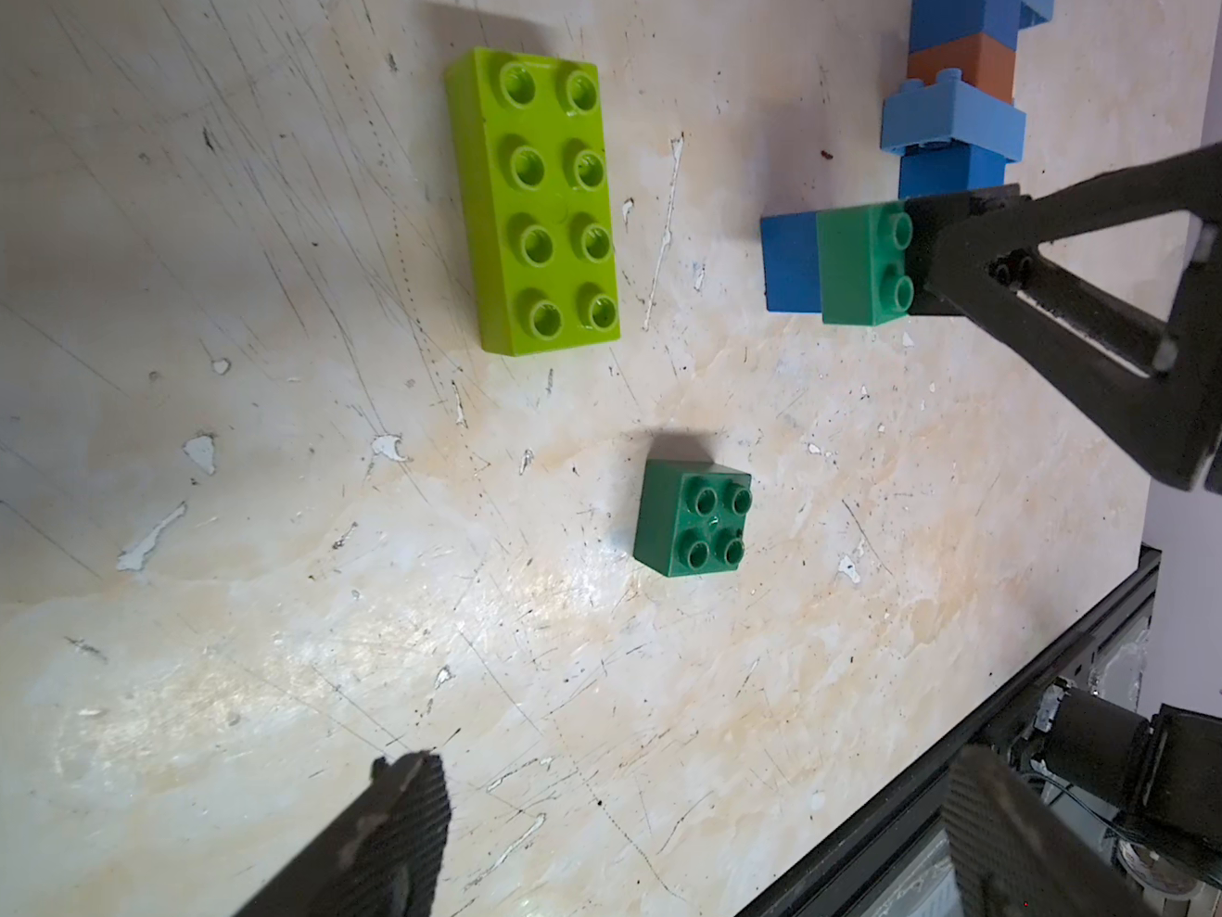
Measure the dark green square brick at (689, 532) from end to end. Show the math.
Real span ≈ 3.4 cm
Opposite edges: (682, 577), (701, 463)
Span in the image = √((701 - 682)² + (577 - 463)²) = 116 px
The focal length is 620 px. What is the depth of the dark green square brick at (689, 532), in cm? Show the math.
Distance = focal length × real span / span in the image = 620 × 3.4 / 116 = 18.2 cm
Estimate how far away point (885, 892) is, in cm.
36.1
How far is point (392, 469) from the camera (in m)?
0.153
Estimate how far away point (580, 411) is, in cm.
18.5
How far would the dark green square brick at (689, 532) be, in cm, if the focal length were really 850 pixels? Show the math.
Distance = focal length × real span / span in the image = 850 × 3.4 / 116 = 24.9 cm
